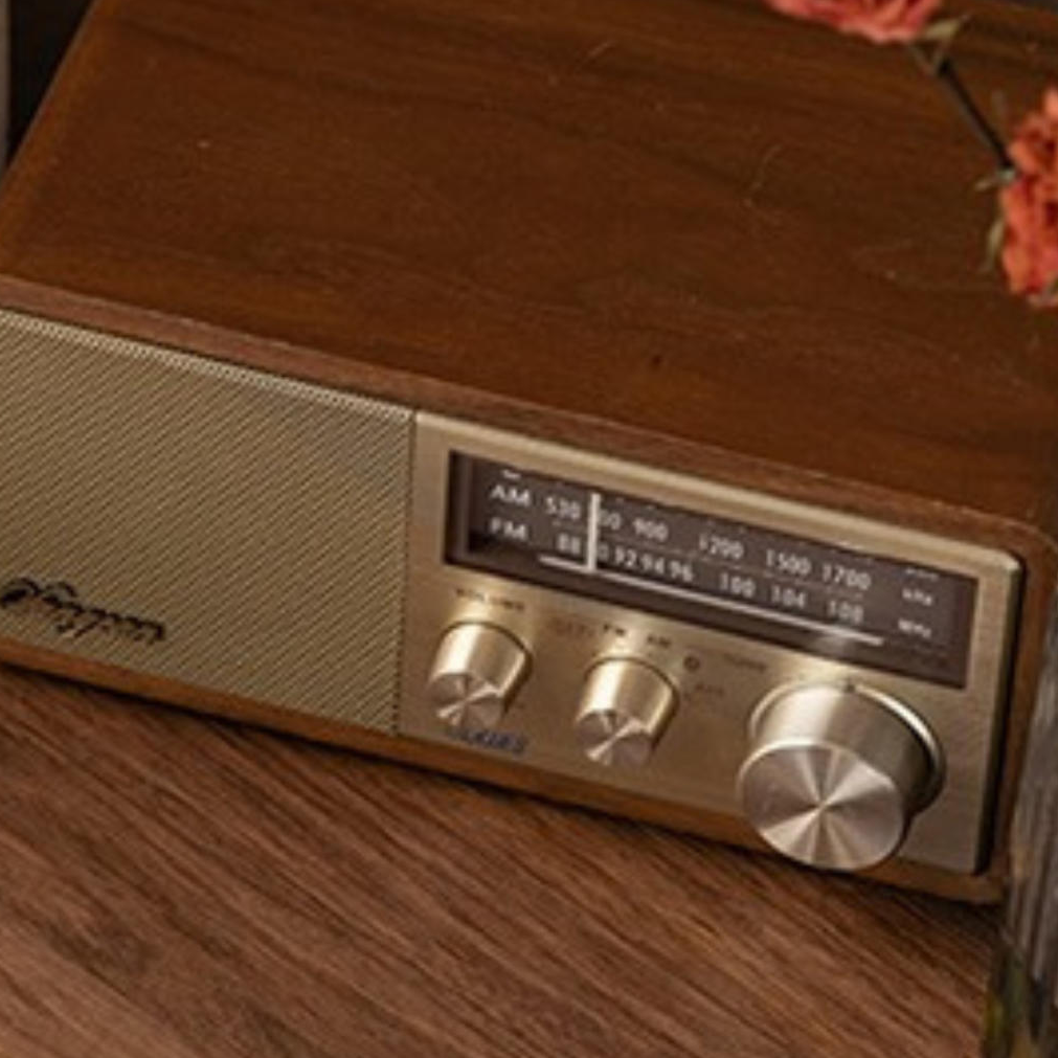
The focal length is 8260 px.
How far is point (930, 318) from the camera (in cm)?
169.3
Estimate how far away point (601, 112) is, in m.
1.750
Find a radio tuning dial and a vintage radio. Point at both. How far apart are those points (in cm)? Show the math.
Radio tuning dial: pixel (837, 775), depth ≈ 168.7 cm
Vintage radio: pixel (524, 370), depth ≈ 167.6 cm
Gap in the image plane ≈ 10.4 cm
Depth gap = 168.7 - 167.6 = 1.1 cm
Straight-line distance = √(gap in the image plane² + depth gap²) = √(10.4² + 1.1²) = 10.5 cm
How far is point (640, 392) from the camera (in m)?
1.670
